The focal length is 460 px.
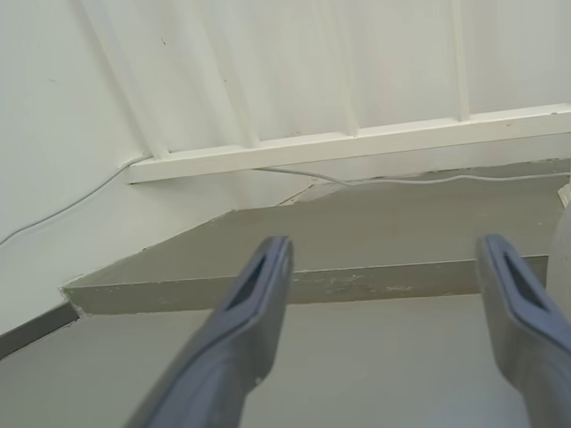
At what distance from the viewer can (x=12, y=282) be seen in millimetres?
937

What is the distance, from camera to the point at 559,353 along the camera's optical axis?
0.067 m

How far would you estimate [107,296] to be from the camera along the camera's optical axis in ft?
3.177

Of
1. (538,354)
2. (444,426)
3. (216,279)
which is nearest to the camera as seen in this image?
(538,354)

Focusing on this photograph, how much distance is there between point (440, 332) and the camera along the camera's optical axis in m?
0.684

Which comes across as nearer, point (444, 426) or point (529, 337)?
point (529, 337)

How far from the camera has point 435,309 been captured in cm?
72.6

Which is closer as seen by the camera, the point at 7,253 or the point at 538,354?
the point at 538,354

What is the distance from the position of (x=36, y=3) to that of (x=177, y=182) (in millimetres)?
390

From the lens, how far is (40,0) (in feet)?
2.660

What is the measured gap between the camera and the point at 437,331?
0.689m

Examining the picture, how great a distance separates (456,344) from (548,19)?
2.017 ft

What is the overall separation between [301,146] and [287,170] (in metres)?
0.229

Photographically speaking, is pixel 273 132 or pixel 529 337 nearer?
pixel 529 337

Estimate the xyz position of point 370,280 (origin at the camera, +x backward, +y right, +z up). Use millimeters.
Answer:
(-770, 146, -115)

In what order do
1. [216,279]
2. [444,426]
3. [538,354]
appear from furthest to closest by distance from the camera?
[216,279]
[444,426]
[538,354]

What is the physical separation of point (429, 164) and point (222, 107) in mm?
457

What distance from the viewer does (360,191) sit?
38.92 inches

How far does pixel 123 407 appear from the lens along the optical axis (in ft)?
2.499

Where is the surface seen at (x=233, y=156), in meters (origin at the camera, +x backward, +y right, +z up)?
(-0.874, -0.091, 0.105)

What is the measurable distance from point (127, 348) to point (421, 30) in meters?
0.813

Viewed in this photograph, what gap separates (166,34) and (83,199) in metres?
0.352

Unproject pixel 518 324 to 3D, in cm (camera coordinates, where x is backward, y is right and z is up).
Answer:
(-7.4, 4.1, -2.0)
